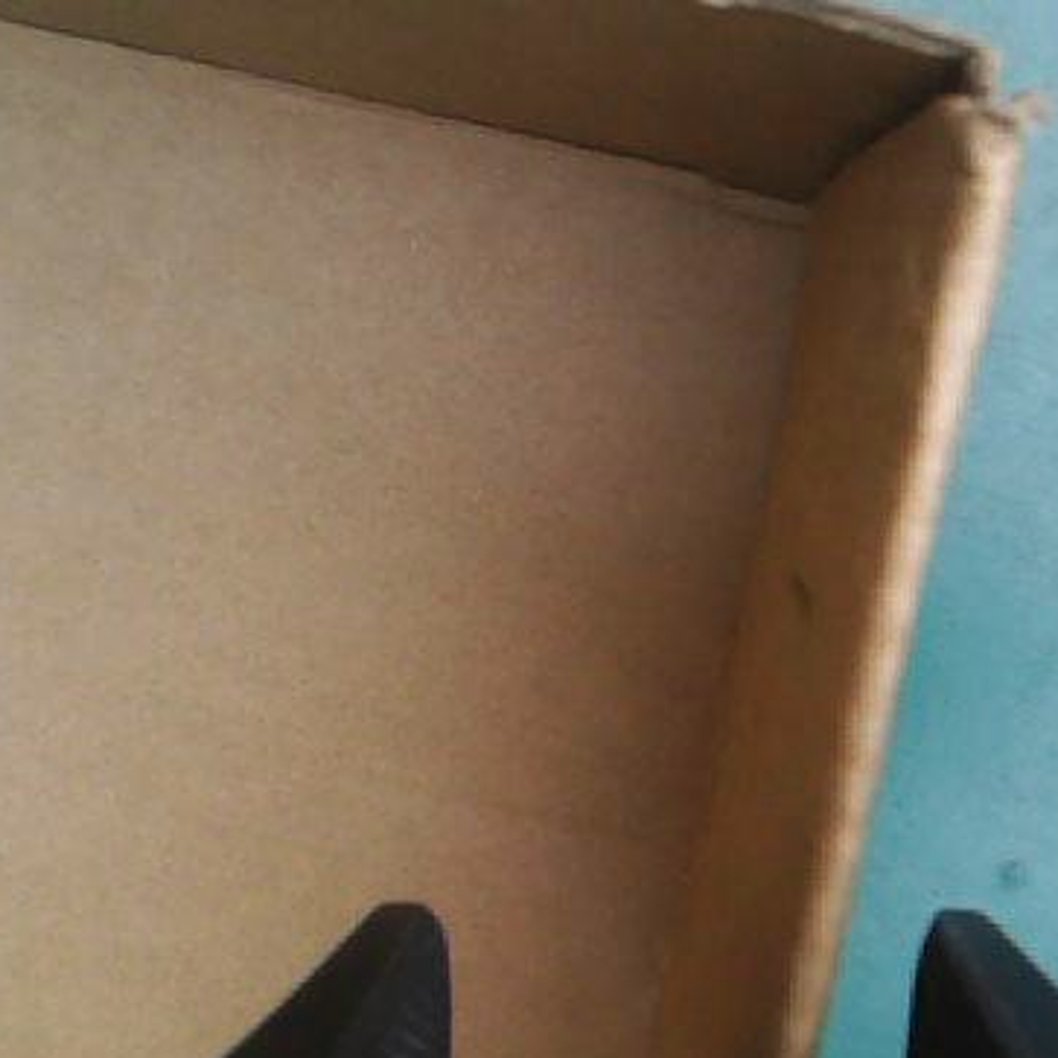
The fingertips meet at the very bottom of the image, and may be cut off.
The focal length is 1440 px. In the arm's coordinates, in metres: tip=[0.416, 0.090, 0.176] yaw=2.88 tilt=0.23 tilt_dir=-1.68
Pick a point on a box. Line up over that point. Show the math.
Box: at (336, 453)
Spot straight below the gripper: (690, 783)
Gap right in the picture ~ -0.050 m
Gap up in the picture ~ 0.046 m
Picture right, in the arm's axes = (cos(yaw), sin(yaw)) = (cos(2.88), sin(2.88)) = (-0.966, 0.259)
Picture up, in the arm's axes = (-sin(yaw), cos(yaw)) = (-0.259, -0.966)
Move = gap right * picture right + gap up * picture up = -0.050 * (-0.966, 0.259) + 0.046 * (-0.259, -0.966) = (0.036, -0.057) m
Target = tip + move = (0.416, 0.090) + (0.036, -0.057) = (0.452, 0.033) m
Distance to move = sqrt(0.036**2 + (-0.057)**2) = 0.067 m
Lined up before moving (within 0.02 m)? 0.067 >= 0.02, so no
